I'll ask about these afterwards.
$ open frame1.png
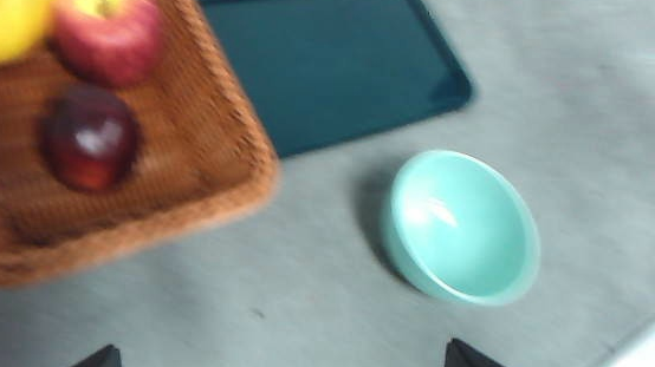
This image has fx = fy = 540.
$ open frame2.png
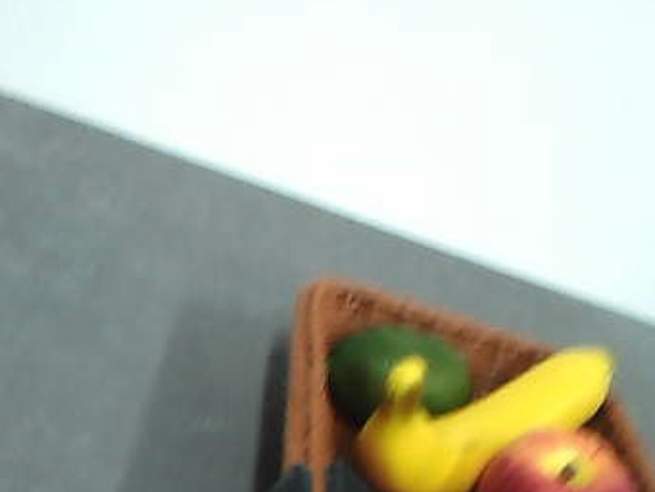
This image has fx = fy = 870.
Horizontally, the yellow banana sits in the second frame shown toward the right.
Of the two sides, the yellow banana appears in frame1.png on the left.
